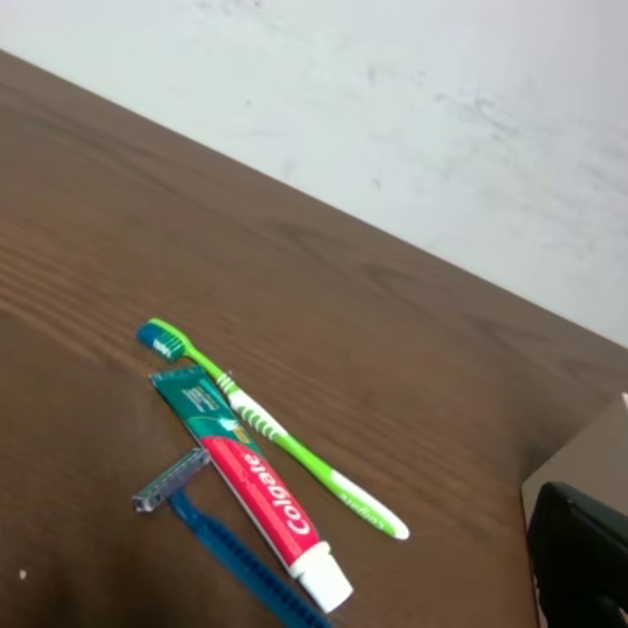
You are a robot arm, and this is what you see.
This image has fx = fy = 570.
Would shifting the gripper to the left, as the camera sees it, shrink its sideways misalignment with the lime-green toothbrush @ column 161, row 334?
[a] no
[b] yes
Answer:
[b]
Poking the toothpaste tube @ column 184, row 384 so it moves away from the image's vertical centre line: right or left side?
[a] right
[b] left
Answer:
[a]
